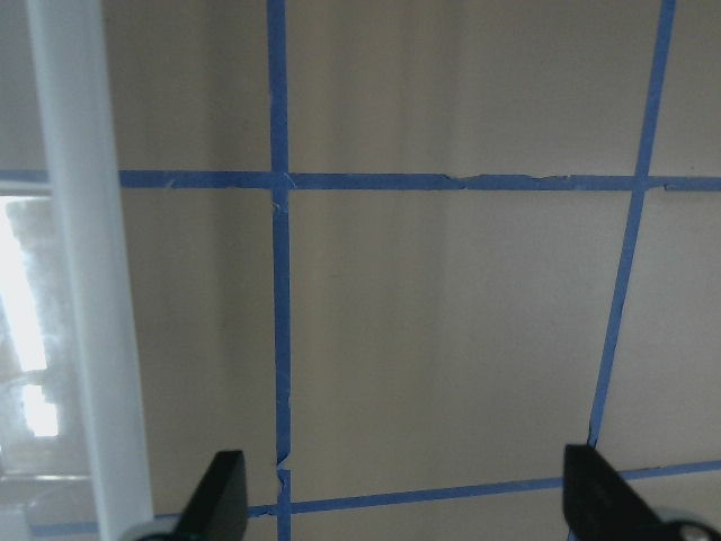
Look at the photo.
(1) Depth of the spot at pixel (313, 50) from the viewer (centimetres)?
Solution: Approximately 29.5 centimetres.
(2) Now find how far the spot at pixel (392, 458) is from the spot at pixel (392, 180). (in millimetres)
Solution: Approximately 205 millimetres.
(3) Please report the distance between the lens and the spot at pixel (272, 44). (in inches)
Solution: Approximately 11.4 inches.
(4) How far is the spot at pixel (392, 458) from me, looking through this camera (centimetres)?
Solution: Approximately 38.8 centimetres.
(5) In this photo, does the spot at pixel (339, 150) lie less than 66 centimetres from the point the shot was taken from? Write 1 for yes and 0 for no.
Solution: 1
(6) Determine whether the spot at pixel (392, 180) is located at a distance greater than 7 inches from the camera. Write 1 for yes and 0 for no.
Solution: 1
